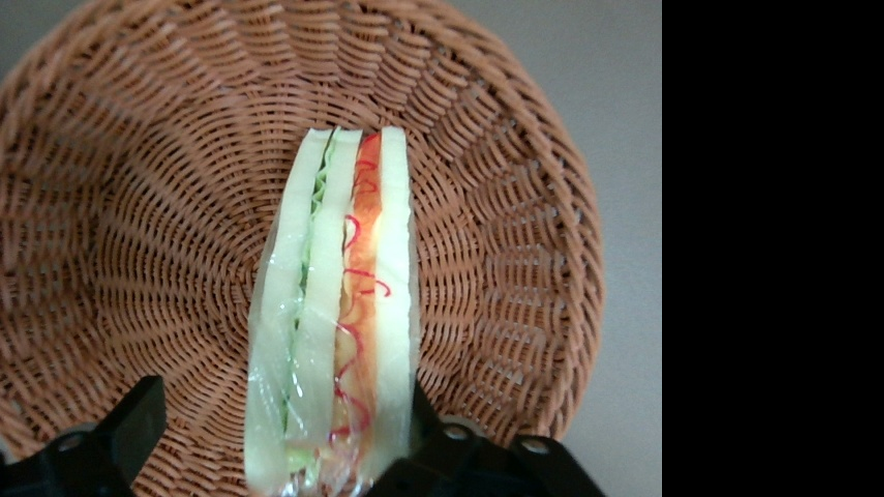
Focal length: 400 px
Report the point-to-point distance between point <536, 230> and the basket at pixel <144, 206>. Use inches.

7.8

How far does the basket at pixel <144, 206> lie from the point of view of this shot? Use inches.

8.4

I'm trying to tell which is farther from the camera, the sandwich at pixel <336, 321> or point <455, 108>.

point <455, 108>

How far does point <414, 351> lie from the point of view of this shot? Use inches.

5.2

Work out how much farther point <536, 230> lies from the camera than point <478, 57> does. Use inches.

1.0

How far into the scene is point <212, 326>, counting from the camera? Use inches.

9.0

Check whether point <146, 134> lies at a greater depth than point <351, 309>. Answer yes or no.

Yes

